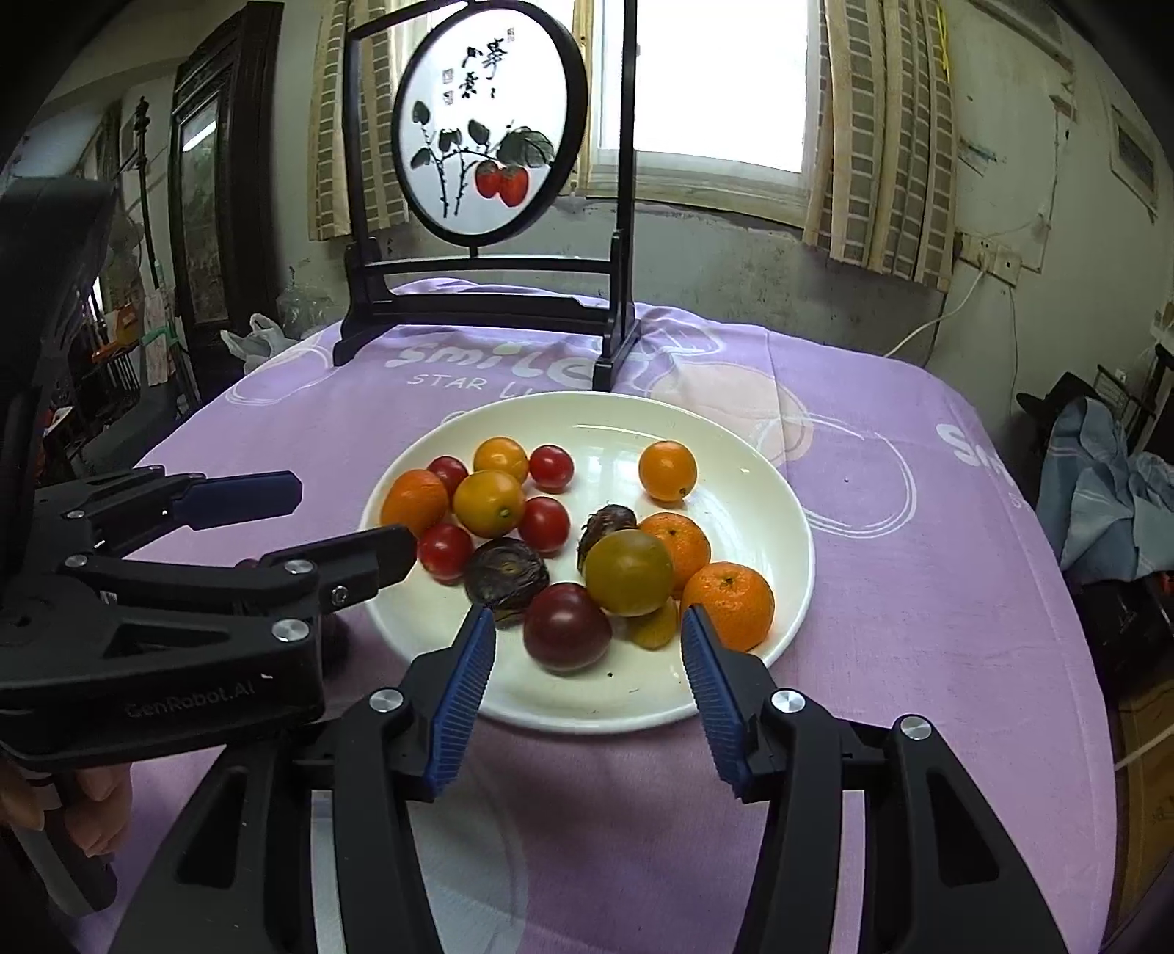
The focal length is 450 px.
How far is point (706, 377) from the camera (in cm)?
41.6
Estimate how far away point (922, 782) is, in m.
0.049
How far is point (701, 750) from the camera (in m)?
0.176
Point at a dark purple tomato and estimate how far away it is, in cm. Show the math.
Location: (566, 627)
Endpoints: (537, 595), (590, 666)
Apparent size = √((590 − 537)² + (666 − 595)²) = 89 px
Real size ≈ 3.9 cm
Distance from the camera = focal length × real size ÷ apparent size = 450 × 3.9 ÷ 89 = 19.7 cm
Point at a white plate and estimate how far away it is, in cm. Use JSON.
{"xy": [761, 483], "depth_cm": 27.9}
